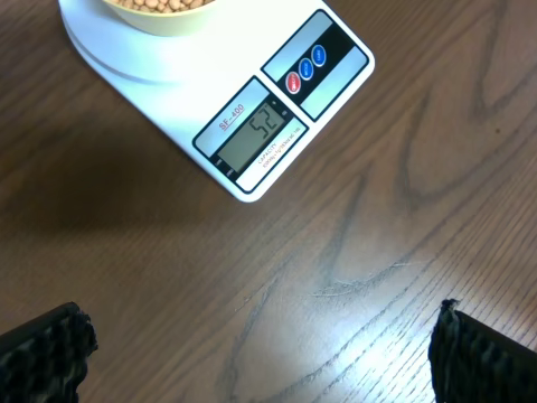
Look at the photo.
Sideways and up-down adjustment to point the claw at the display at (260, 125)?

left by 0.1 inches / up by 0.2 inches

By how much should the gripper move forward to bring its tips level with the display at (260, 125)?
[1] 14.7 inches
[2] 7.4 inches

[2]

